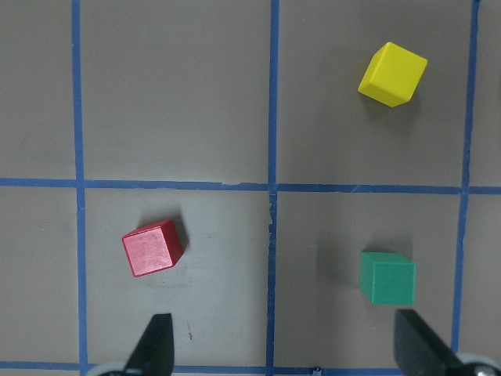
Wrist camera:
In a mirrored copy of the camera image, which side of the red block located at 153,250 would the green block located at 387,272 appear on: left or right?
Left
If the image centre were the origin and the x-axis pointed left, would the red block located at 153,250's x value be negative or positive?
Positive
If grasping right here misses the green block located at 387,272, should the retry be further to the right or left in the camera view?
Right
